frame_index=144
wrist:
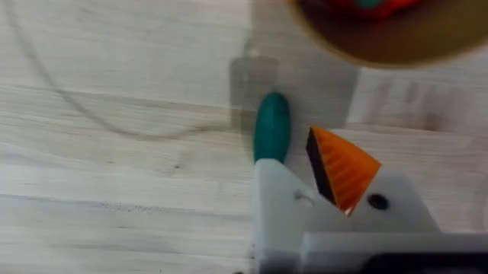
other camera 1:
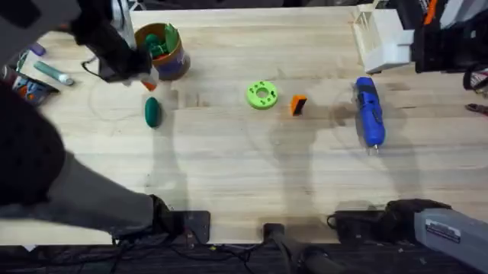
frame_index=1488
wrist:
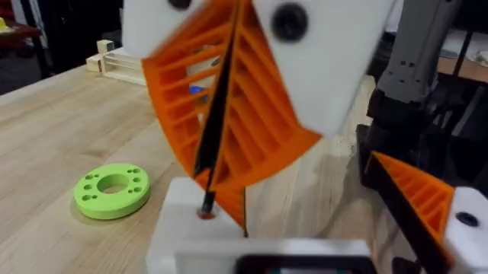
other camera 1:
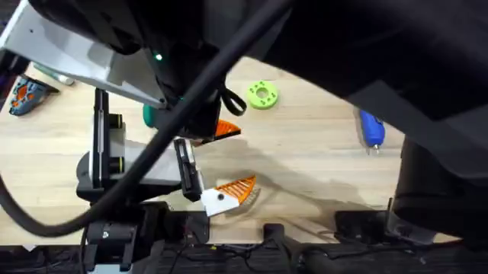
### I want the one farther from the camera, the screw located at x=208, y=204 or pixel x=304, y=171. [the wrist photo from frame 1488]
pixel x=304, y=171

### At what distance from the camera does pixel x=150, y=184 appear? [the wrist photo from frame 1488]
389 mm

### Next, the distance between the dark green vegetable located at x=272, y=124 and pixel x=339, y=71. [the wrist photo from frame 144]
75 mm

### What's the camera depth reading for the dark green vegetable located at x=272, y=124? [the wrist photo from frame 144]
229 mm

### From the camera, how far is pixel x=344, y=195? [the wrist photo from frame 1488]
411 mm

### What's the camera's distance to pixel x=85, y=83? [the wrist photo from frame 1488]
642 mm

